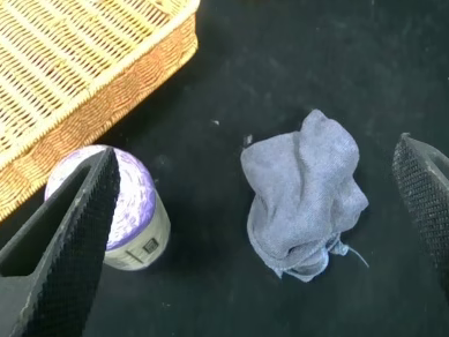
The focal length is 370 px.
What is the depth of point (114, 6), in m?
0.384
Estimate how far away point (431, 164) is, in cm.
10.2
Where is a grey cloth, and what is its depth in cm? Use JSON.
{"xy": [308, 204], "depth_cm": 27.1}
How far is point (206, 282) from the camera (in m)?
0.302
